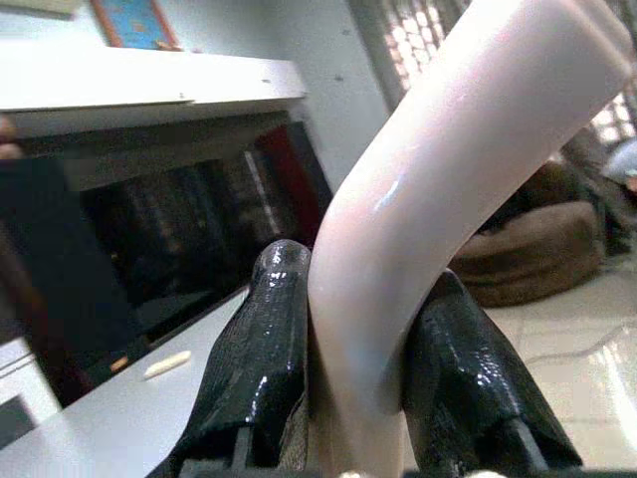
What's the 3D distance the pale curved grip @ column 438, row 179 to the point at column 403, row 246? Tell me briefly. Roughly 12mm.
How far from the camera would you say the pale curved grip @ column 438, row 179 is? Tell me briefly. Somewhere near 62mm.
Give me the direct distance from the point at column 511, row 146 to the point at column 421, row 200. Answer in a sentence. That's roughly 16mm.
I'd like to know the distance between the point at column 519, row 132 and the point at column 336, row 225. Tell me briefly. 32mm
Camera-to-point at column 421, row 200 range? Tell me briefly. Estimated at 63mm.
